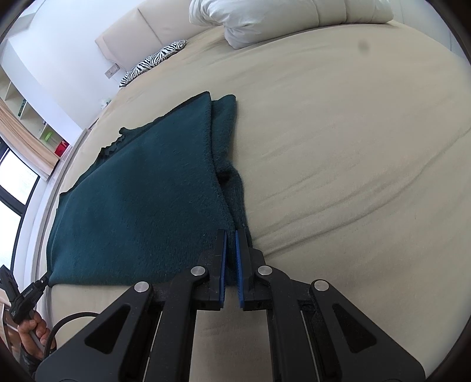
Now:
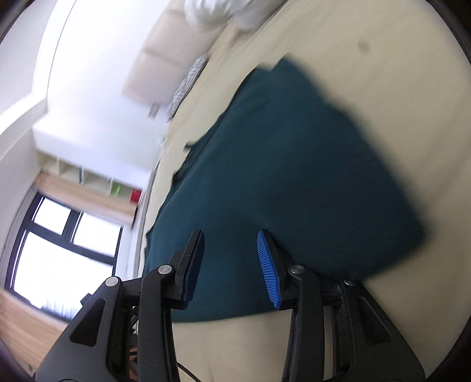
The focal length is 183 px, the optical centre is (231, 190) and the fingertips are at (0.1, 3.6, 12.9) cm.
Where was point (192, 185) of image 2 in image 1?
[114, 170]
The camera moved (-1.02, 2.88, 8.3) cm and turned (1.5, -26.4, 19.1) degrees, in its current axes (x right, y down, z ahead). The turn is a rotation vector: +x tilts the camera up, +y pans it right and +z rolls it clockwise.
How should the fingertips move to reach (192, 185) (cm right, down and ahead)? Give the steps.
Same point in image 1: (114, 170)
Lens distortion: too large to triangulate
Estimated depth ≈ 27.4 cm
Right of the camera = (x - centre x) * depth / focal length = (192 - 231) * 27.4 / 183 = -5.8 cm
Down from the camera = (y - centre y) * depth / focal length = (185 - 190) * 27.4 / 183 = -0.7 cm
From the fingertips = (right, down, depth) - fingertips = (-5.8, -0.7, 27.4) - (0.1, 3.6, 12.9) = (-5.9, -4.3, 14.5) cm
Between the fingers? no
